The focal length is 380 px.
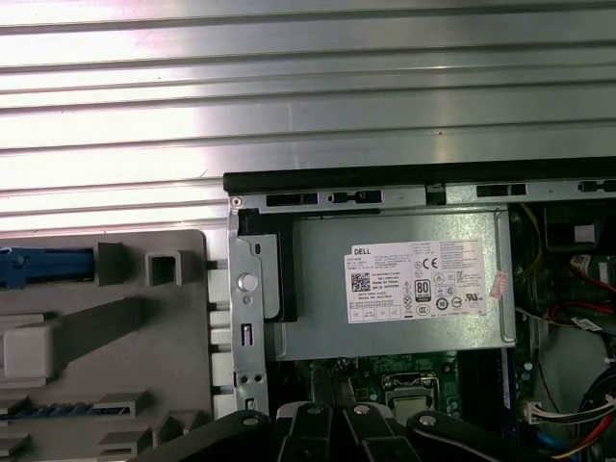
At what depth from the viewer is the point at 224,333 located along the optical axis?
0.362 metres

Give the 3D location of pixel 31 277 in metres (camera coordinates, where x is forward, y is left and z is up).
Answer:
(0.247, 0.181, -0.027)

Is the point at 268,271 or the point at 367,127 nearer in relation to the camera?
the point at 268,271

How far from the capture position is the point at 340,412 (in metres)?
0.123

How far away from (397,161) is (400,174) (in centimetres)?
18.1

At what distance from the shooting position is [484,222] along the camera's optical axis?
21.0 cm

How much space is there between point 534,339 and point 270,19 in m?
0.398

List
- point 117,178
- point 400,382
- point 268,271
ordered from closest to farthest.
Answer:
point 268,271 → point 400,382 → point 117,178

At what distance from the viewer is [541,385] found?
354mm

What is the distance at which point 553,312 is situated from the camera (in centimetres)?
32.3

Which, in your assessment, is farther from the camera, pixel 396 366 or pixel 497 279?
pixel 396 366

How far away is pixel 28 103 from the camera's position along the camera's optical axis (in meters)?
0.366

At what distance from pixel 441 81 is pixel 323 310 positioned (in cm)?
28.2

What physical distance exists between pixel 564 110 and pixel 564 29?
0.081 meters

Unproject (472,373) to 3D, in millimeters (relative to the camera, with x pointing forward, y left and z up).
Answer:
(347, -152, -126)

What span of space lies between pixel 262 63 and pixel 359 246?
249 millimetres

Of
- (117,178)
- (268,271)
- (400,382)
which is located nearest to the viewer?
(268,271)

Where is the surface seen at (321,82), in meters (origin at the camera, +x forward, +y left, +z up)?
(0.371, -0.015, 0.150)

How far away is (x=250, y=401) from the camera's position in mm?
192

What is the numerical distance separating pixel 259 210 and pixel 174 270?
18.3 centimetres

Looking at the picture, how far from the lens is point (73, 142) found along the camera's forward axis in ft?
1.200

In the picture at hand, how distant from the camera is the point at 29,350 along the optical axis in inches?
8.53
